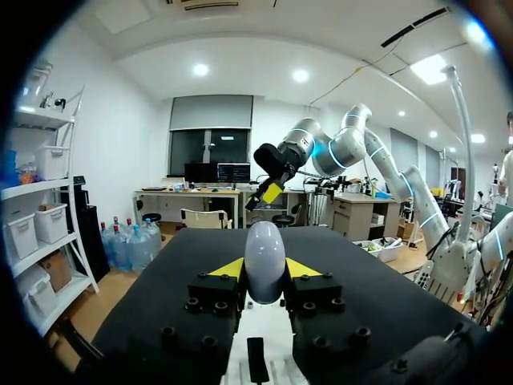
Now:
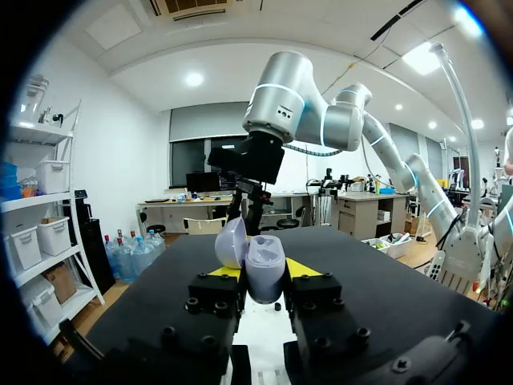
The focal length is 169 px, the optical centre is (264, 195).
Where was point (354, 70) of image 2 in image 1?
[361, 74]
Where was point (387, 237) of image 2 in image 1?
[379, 241]
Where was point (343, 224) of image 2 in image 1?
[337, 225]
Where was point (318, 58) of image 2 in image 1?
[326, 59]
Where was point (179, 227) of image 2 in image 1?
[175, 216]
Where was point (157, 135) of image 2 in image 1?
[158, 123]
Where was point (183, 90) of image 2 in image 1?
[187, 79]
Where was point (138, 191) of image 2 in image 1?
[135, 178]
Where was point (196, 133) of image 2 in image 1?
[197, 123]
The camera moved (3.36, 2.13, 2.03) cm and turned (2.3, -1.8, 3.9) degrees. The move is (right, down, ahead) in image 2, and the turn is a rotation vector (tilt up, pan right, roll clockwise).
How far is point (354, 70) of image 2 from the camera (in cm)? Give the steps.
Match in image 1: (361, 74)
Lens distortion: too large to triangulate
Depth by eye: about 156.4 cm
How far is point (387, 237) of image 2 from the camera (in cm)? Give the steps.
Match in image 1: (379, 241)
Lens distortion: too large to triangulate
Depth by eye: about 157.5 cm
